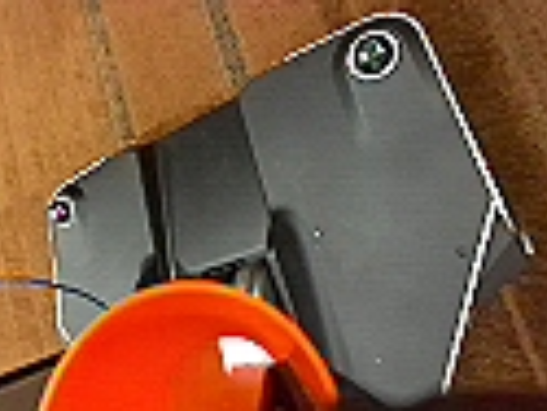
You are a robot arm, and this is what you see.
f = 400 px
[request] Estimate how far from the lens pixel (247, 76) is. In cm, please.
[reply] About 80.9 centimetres from the camera.
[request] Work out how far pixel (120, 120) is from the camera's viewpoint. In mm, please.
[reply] 939 millimetres.
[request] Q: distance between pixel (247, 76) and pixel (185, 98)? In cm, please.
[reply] Looks like 15.3 centimetres.
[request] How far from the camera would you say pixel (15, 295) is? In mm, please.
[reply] Depth: 1107 millimetres.
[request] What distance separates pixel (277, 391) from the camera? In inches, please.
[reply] It's roughly 4.6 inches from the lens.
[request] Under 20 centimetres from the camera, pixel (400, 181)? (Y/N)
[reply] N
